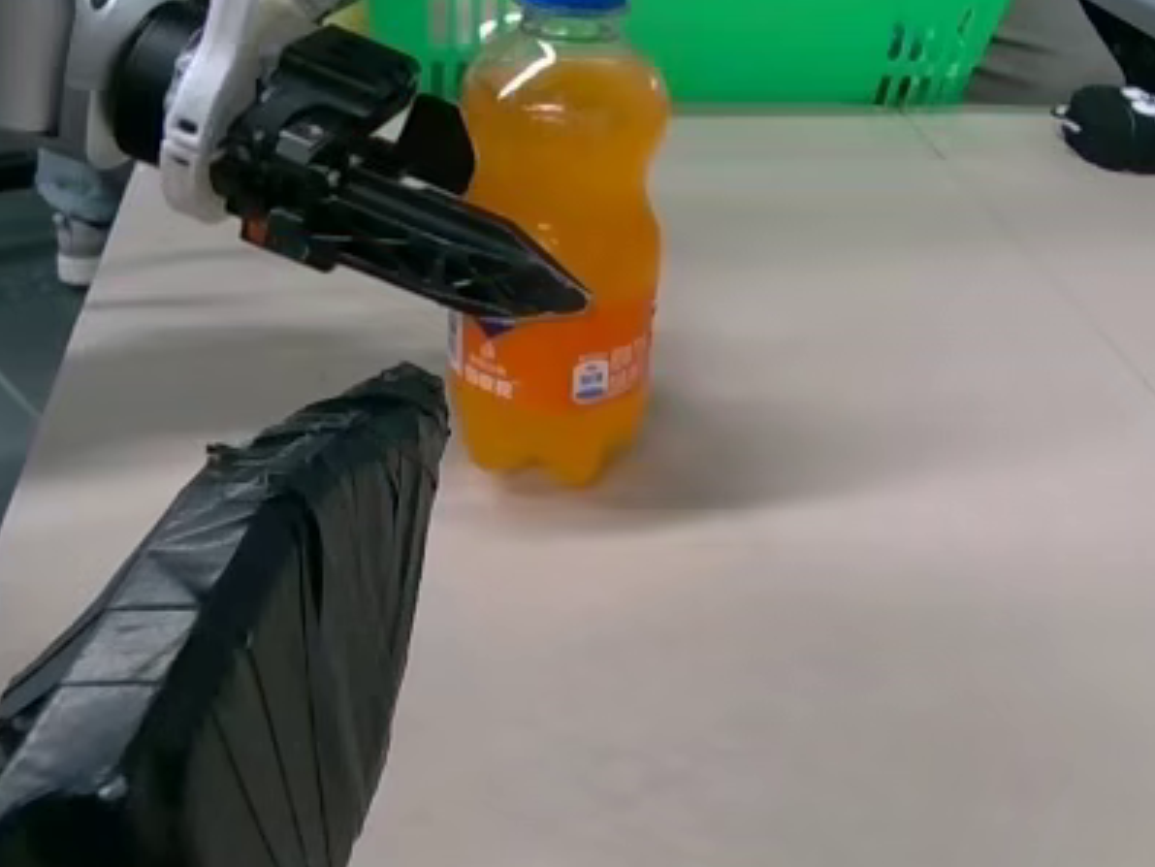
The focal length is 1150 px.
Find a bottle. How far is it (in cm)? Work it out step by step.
Pixel: (565, 106)
Opposite edges: (477, 204), (652, 214)
Span in pixels = √((652 - 477)² + (214 - 204)²) = 175 px
True span ≈ 4.7 cm
Depth = focal length · true span / span in pixels = 1150 · 4.7 / 175 = 30.9 cm
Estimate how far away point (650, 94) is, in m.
0.31
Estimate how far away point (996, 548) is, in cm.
34.4
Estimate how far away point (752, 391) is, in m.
0.40
